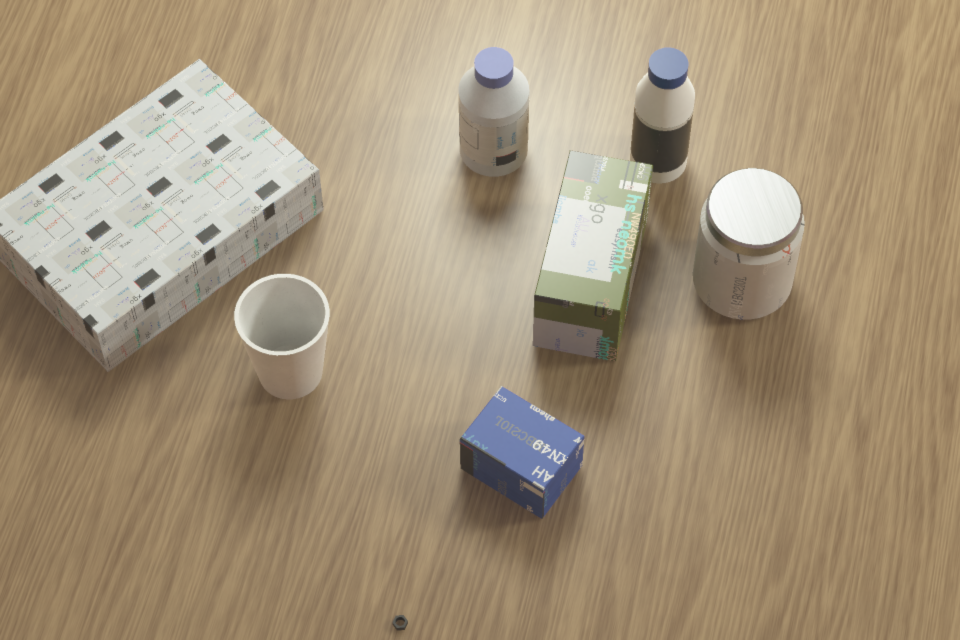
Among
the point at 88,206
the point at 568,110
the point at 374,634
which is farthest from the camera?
the point at 568,110

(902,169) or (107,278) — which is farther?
(902,169)

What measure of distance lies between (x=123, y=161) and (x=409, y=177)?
227 millimetres

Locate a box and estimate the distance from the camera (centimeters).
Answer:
(155, 213), 177.9 centimeters

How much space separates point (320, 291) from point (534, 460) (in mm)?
200

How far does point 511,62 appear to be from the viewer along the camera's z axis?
5.845 ft

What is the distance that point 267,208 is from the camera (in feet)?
5.85

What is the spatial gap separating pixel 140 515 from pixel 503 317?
0.32 m

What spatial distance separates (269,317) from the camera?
1.75m

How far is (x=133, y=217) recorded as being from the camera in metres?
1.78

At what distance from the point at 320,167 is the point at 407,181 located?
0.07 m

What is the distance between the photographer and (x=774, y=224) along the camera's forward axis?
5.630 ft

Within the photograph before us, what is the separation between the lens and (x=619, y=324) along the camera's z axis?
1.73 metres

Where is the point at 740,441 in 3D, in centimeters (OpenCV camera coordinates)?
(19.4, 9.1, 174.2)

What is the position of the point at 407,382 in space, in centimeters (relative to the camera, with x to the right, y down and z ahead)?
(-5.5, 4.7, 176.9)

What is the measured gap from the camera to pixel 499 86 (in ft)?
5.85

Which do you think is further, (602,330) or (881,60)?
(881,60)

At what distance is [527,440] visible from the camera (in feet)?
5.54
